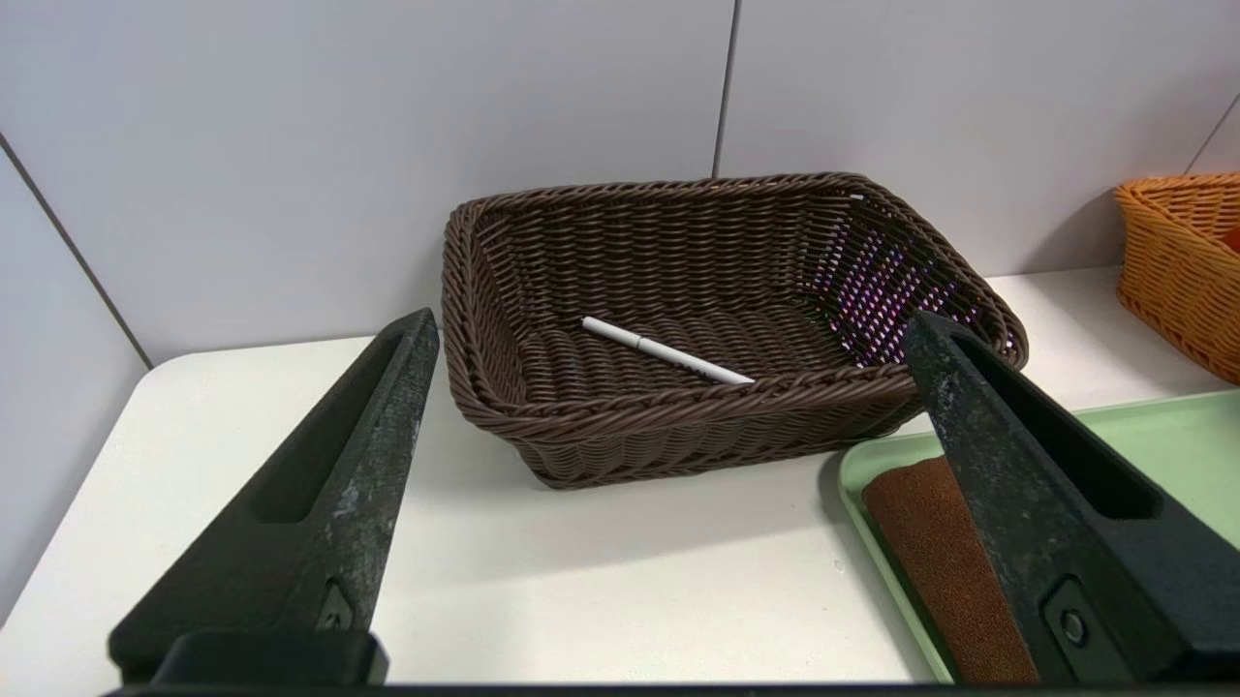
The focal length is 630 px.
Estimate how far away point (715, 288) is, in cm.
46.8
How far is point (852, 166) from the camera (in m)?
0.444
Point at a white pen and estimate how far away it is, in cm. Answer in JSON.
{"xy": [596, 325], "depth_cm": 44.3}
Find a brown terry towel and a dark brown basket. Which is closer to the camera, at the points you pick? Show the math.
Brown terry towel: at (914, 500), depth ≈ 30.7 cm
Dark brown basket: at (772, 272), depth ≈ 47.4 cm
Compare the depths: 30.7 < 47.4
Closer to the camera: brown terry towel
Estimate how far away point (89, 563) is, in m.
0.326
